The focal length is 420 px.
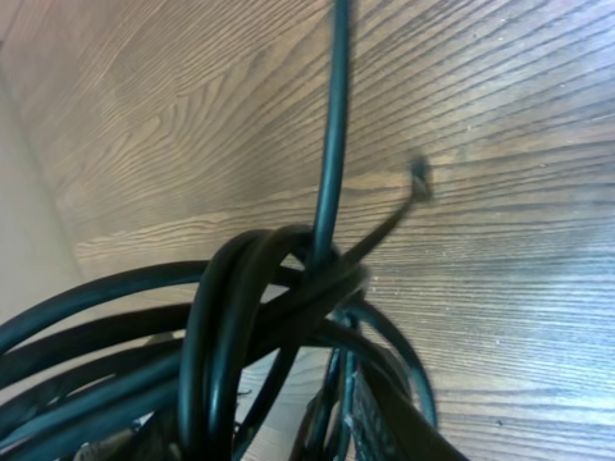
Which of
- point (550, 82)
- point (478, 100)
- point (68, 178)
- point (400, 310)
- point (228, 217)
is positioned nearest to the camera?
point (550, 82)

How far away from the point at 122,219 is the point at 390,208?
456 mm

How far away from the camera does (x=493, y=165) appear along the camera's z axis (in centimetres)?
25.4

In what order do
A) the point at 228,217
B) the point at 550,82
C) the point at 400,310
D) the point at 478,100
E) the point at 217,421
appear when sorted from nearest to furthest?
the point at 217,421 < the point at 550,82 < the point at 478,100 < the point at 400,310 < the point at 228,217

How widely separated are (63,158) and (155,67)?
361 mm

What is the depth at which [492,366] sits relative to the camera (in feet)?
0.975

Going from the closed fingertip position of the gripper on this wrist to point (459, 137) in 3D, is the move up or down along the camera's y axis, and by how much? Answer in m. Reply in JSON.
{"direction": "up", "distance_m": 0.093}

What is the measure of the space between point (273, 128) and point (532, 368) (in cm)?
26.7

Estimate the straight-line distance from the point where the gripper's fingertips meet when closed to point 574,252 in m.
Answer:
0.215

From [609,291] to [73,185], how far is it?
0.747 metres

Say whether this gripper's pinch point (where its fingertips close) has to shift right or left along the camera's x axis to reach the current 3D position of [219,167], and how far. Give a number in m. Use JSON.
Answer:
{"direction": "left", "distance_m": 0.088}

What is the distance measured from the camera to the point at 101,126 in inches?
22.34

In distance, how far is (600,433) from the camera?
0.264m

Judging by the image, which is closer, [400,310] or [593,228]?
[593,228]

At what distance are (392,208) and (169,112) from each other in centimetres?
28.1

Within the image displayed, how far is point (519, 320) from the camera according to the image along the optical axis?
0.274 metres

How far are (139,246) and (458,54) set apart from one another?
0.511 metres

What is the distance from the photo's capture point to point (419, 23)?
0.838ft

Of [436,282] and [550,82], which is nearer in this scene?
[550,82]

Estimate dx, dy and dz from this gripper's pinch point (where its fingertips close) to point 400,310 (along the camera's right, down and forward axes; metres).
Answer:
(0.076, 0.030, 0.240)

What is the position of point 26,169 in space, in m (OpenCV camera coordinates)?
(-0.542, -0.117, 0.783)

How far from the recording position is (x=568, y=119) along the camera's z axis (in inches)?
8.76

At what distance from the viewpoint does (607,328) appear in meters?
0.242

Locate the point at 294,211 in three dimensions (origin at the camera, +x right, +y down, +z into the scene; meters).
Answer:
(-0.012, -0.017, 0.378)

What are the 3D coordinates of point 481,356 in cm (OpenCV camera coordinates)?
(12.5, 9.1, 30.0)

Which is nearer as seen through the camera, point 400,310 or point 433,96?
point 433,96

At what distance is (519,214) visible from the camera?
0.253 metres
